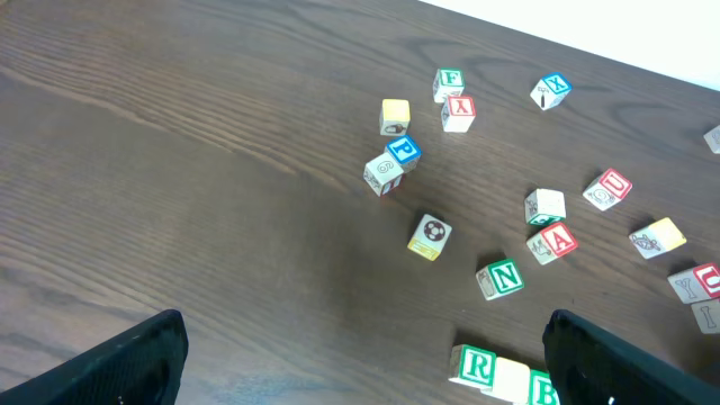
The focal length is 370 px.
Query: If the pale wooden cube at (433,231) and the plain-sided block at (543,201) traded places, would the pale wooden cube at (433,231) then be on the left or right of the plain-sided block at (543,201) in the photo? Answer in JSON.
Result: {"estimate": "right"}
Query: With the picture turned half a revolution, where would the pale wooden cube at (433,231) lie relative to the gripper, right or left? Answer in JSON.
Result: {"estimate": "left"}
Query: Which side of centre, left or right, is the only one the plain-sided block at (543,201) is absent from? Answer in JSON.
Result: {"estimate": "left"}
